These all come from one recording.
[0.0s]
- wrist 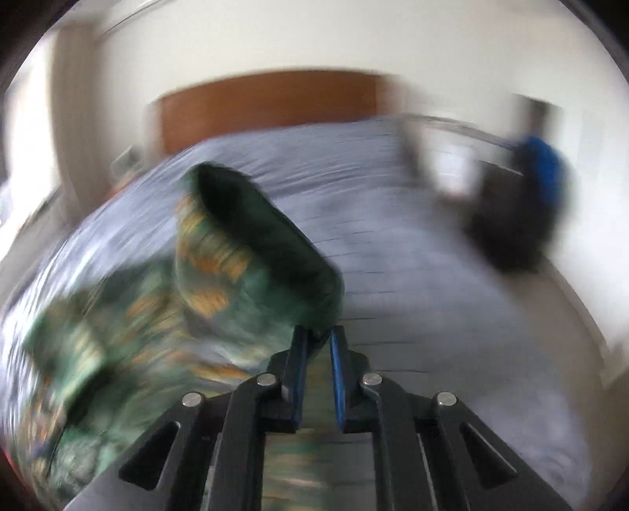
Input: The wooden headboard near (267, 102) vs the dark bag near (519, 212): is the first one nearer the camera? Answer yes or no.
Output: no
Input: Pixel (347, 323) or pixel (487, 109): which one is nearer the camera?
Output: pixel (347, 323)
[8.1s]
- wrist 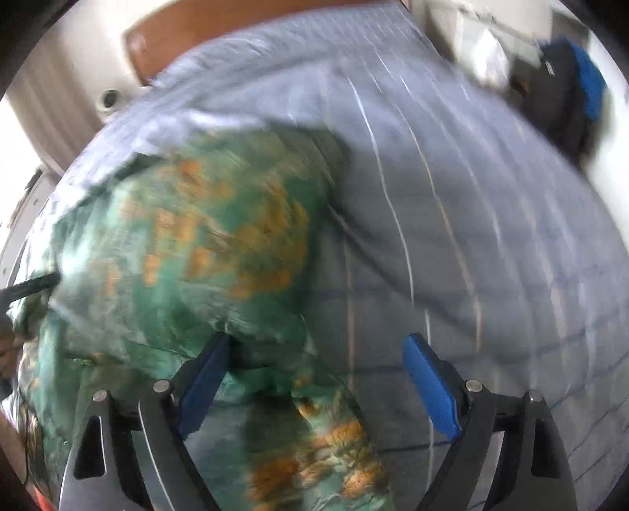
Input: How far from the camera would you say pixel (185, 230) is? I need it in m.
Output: 0.1
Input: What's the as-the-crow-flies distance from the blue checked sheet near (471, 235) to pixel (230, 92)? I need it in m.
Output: 0.5
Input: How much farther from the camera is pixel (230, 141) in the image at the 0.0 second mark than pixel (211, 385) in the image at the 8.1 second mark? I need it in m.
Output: 1.2
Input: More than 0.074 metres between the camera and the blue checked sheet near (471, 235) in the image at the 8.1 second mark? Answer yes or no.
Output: yes
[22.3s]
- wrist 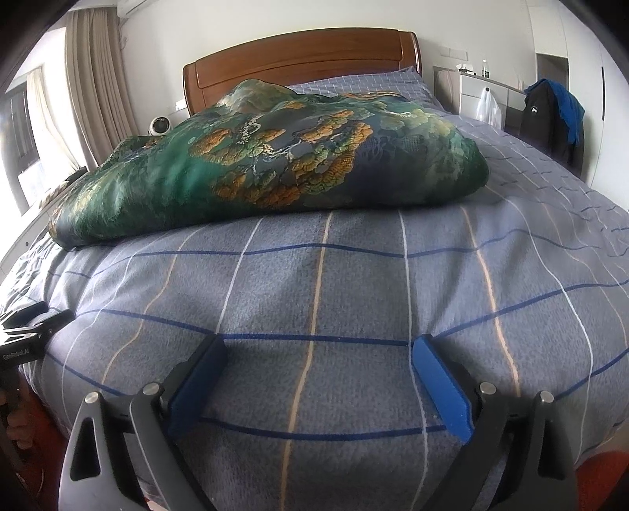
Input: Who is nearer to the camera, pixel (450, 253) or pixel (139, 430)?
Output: pixel (139, 430)
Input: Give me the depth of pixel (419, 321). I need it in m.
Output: 0.1
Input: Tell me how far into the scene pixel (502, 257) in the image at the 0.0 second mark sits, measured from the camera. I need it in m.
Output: 1.2
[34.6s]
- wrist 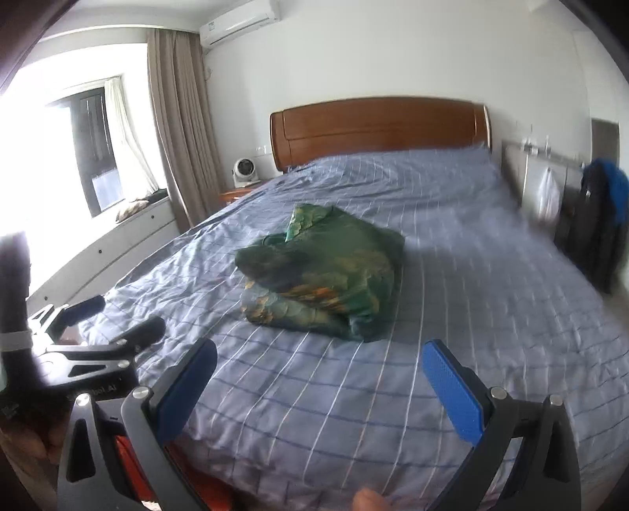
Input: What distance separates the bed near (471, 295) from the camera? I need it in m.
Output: 0.4
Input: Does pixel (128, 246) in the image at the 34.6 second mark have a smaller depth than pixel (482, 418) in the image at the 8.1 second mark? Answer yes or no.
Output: no
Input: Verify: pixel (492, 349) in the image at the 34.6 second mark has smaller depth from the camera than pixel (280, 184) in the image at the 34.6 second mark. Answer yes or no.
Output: yes
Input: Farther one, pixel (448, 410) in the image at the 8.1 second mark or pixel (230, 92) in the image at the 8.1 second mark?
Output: pixel (230, 92) in the image at the 8.1 second mark
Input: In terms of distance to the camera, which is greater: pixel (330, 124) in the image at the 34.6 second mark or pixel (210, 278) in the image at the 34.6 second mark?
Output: pixel (330, 124) in the image at the 34.6 second mark
